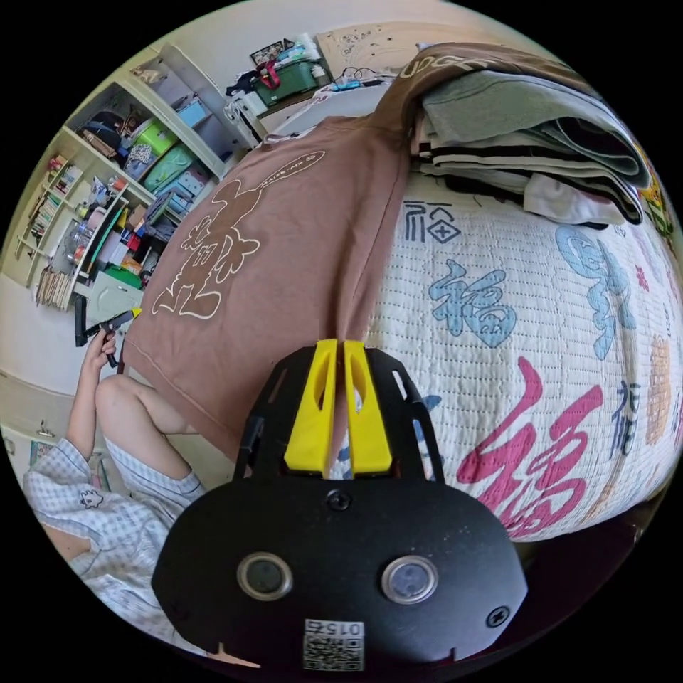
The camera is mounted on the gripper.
The distance from the camera to the point at [417, 239] comes out to 20.0 cm.
Checking the point at [512, 269] against the point at [319, 433], the one with less depth is the point at [319, 433].
The nearer to the camera, of the point at [487, 451] and the point at [307, 228], is the point at [487, 451].
Along the camera's viewing axis, the point at [521, 373] is 13.9 cm out.
In the real scene, the point at [319, 433] and the point at [521, 373] are separated by 18.5 cm, point to point.
